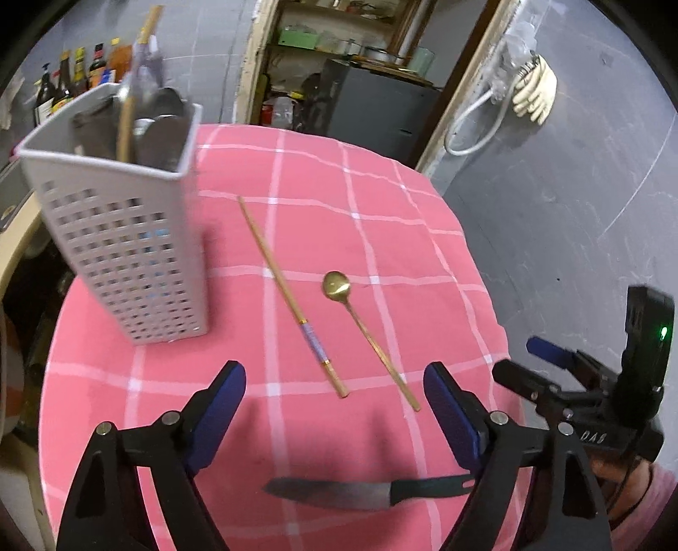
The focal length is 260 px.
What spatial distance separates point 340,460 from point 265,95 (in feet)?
5.894

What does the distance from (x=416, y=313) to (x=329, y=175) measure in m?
0.221

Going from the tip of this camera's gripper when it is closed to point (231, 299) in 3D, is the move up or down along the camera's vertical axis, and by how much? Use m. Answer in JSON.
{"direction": "up", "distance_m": 0.031}

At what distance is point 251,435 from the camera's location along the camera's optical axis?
149mm

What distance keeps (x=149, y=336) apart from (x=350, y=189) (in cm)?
29.8

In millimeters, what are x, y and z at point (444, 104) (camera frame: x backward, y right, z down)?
(-693, 396, -687)

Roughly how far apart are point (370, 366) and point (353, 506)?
113 millimetres

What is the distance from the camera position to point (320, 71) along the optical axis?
135.3 cm

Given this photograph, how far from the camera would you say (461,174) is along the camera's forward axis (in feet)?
2.741

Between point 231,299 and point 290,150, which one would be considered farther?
point 290,150

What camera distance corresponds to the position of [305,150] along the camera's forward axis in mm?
345

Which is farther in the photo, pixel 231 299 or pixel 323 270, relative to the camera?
pixel 323 270

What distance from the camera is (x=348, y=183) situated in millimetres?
343

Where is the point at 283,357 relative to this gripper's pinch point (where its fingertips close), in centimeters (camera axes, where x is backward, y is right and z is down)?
(-5.7, -3.8, 1.1)

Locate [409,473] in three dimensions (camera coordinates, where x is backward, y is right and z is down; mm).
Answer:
(-159, 56, 136)

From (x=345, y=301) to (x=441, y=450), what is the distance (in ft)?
0.515

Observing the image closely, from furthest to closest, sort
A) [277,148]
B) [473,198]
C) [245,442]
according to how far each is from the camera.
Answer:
[473,198], [277,148], [245,442]

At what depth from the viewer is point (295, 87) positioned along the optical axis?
55.89 inches

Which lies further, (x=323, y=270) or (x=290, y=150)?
(x=290, y=150)

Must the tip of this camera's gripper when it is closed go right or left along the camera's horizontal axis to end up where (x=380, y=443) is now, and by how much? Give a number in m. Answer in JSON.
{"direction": "right", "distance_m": 0.034}

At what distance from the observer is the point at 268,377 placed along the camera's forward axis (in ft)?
0.574

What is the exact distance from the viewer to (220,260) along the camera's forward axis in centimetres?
21.7

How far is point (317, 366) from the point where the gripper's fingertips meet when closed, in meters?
0.065

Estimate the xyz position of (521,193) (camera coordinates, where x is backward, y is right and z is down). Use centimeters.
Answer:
(-58.3, 55.2, -30.3)

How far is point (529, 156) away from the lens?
0.529m

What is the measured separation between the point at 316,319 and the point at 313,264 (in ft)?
0.191

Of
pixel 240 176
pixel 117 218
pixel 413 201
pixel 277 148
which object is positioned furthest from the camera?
pixel 413 201
